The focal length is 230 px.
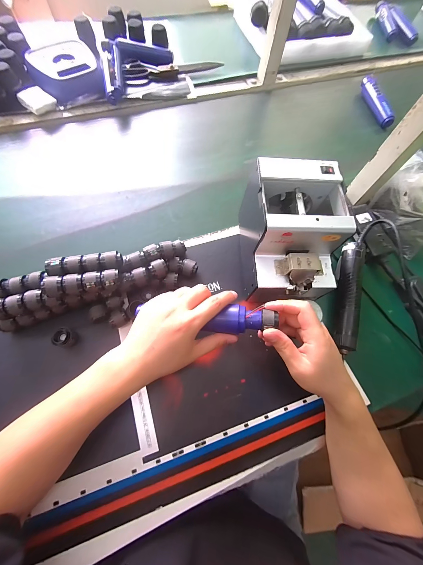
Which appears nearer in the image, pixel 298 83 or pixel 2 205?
pixel 2 205

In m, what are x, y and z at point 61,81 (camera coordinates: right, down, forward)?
(-0.360, -0.483, 0.545)

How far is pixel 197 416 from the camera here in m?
0.335

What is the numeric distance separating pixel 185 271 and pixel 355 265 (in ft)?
1.003

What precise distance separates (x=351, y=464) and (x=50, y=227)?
628mm

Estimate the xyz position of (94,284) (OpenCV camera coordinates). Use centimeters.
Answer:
(-16.1, 0.3, 31.2)

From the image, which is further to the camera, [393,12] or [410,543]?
[393,12]

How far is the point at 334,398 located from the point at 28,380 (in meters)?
0.428

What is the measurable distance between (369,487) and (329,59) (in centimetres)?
102.4

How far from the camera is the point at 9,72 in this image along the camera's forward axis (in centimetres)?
52.3

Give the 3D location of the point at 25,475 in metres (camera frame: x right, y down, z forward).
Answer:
(-0.195, 0.202, 0.237)

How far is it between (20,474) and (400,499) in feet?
1.449

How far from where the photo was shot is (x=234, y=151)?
0.527 metres

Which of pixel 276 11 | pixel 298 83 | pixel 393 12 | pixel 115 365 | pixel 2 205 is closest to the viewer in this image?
pixel 115 365

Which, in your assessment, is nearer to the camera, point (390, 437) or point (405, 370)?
point (405, 370)

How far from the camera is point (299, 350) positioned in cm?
28.8

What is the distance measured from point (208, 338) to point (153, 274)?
13.7cm

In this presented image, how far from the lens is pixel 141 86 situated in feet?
2.016

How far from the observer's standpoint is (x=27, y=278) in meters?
0.332

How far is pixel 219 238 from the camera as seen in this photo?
44.6 centimetres

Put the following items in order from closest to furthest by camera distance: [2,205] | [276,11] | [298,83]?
[2,205] < [276,11] < [298,83]

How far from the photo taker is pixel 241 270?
42.0 cm

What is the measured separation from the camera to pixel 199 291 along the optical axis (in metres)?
0.291
